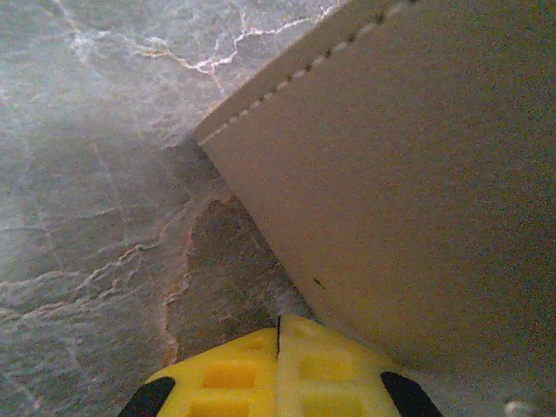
- How far into the scene is point (280, 365), counting from the camera?
- 7 cm.
- What's the camera depth reading for point (242, 14)?
- 8 cm.
- Estimate how far from the lens point (160, 315) is.
- 8 cm.
- What's the range from the camera to point (82, 208)?
- 7 cm.
- how far away is point (154, 209) from the camera in this shot
- 8 cm.
- How far is point (42, 346) from where the picture was taken?
- 7 cm.
- Depth of point (39, 293) from the viewer?
- 7 cm.
